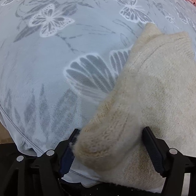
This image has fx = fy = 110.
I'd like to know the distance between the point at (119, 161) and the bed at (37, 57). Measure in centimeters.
Around 13.8 cm.
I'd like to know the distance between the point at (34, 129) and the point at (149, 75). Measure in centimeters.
Around 13.8 cm.
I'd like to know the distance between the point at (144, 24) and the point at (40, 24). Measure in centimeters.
Around 17.3 cm.
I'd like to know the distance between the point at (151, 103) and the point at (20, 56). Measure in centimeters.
Around 16.1 cm.
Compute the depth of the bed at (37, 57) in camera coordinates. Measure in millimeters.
Around 112 mm.
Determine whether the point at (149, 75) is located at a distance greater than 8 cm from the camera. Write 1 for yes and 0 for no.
1
